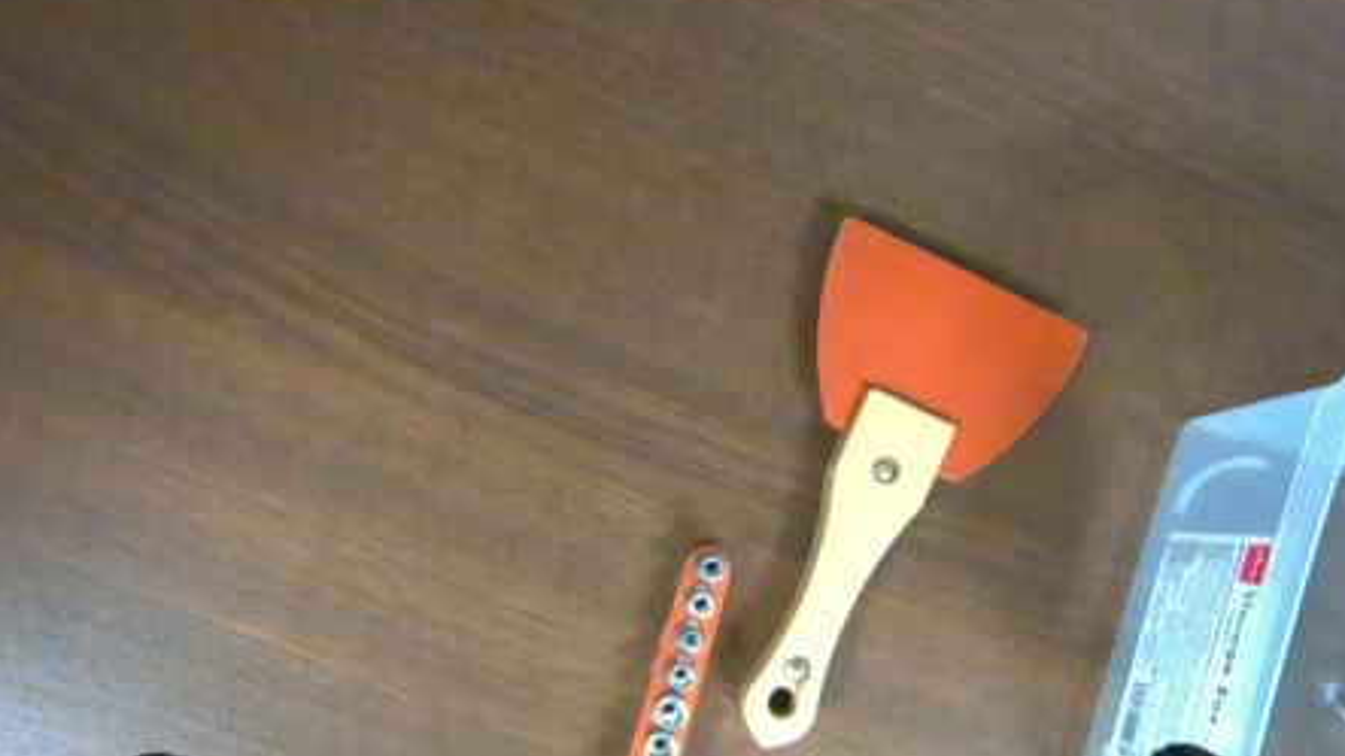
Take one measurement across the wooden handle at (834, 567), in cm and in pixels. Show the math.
Real size ≈ 12.7 cm
Edge pixels: (751, 734), (914, 408)
Apparent size = √((914 - 751)² + (734 - 408)²) = 364 px
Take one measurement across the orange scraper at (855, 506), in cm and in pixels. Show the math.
Real size ≈ 17.7 cm
Edge pixels: (749, 725), (969, 274)
Apparent size = √((969 - 749)² + (725 - 274)²) = 502 px
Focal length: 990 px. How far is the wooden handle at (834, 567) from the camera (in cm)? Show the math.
Distance from the camera = focal length × real size / apparent size = 990 × 12.7 / 364 = 34.5 cm
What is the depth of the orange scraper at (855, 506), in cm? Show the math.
Distance from the camera = focal length × real size / apparent size = 990 × 17.7 / 502 = 34.9 cm
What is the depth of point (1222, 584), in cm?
30.1
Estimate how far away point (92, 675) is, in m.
0.339
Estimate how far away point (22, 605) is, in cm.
33.8
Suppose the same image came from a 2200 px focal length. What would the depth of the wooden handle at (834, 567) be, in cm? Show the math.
Distance from the camera = focal length × real size / apparent size = 2200 × 12.7 / 364 = 76.8 cm
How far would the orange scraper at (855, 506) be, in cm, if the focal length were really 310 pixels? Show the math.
Distance from the camera = focal length × real size / apparent size = 310 × 17.7 / 502 = 10.9 cm
